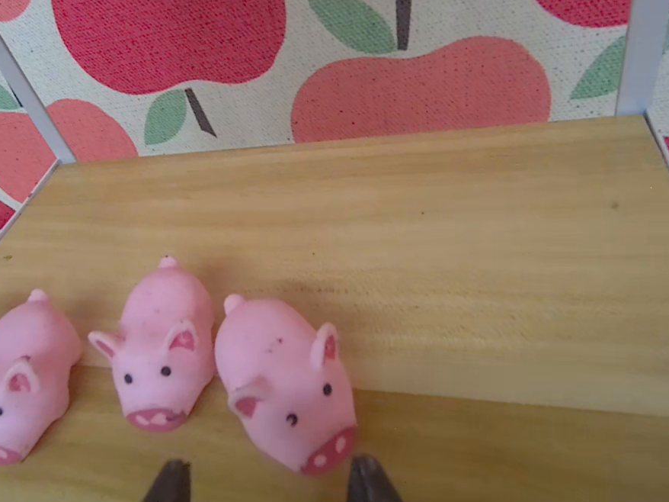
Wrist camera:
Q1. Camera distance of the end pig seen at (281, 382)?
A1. 13.0 centimetres

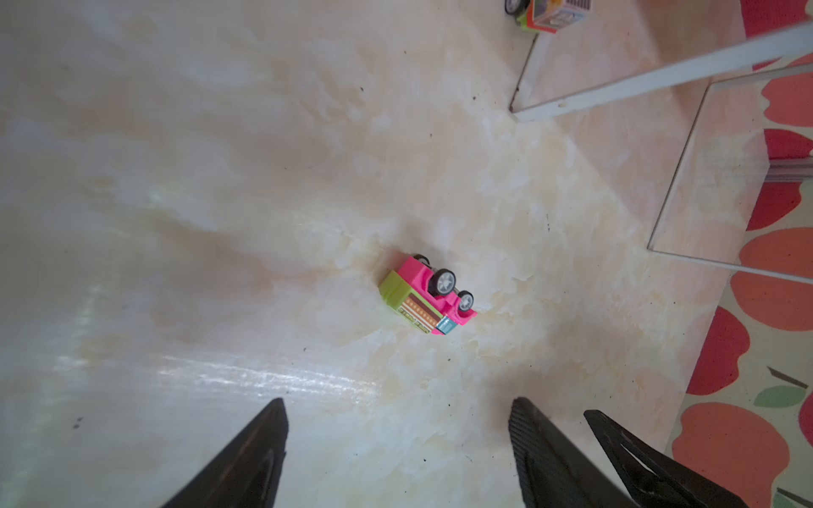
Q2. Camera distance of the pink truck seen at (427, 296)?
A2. 15.0 centimetres

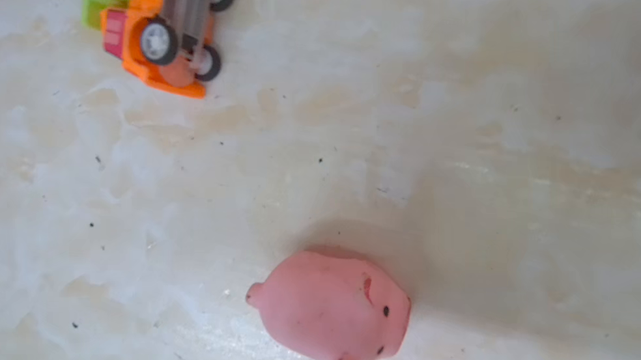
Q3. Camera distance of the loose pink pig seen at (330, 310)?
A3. 12.8 centimetres

